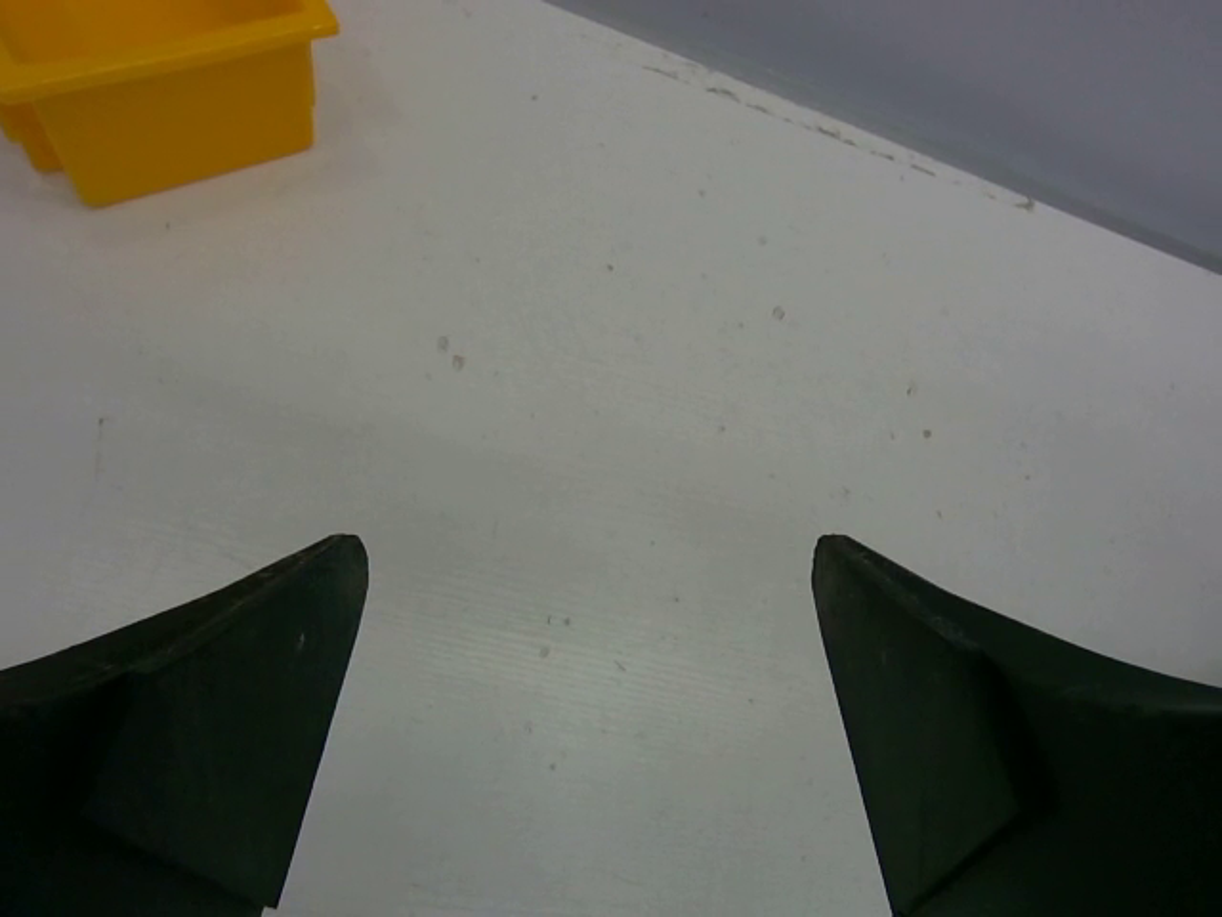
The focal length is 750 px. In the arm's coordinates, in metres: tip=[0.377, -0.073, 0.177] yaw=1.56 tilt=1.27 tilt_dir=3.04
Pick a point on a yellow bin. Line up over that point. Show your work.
Yellow bin: pixel (163, 96)
Spot straight below the gripper: (471, 691)
Offset right in the image ≈ -0.145 m
Offset up in the image ≈ 0.213 m
Image right, in the arm's axes = (cos(yaw), sin(yaw)) = (cos(1.56), sin(1.56)) = (0.011, 1.000)
Image up, in the arm's axes = (-sin(yaw), cos(yaw)) = (-1.000, 0.011)
Move = offset right · image right + offset up · image up = -0.145 · (0.011, 1.000) + 0.213 · (-1.000, 0.011) = (-0.215, -0.143) m
New position = tip + move = (0.377, -0.073) + (-0.215, -0.143) = (0.162, -0.216) m
Length of the move = √((-0.215)² + (-0.143)²) = 0.258 m
Lined up before the move (within 0.02 m)? 0.258 ≥ 0.02, so no
